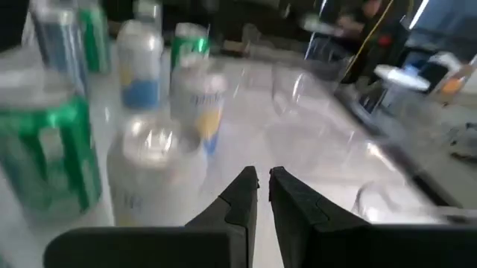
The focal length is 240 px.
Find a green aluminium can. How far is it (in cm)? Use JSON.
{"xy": [48, 161], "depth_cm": 18.4}
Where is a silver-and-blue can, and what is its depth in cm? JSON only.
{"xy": [139, 38], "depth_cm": 35.2}
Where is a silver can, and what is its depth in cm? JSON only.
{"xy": [156, 156], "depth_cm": 15.0}
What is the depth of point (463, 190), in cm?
36.4
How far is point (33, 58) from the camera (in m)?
0.53
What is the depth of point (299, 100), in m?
0.61
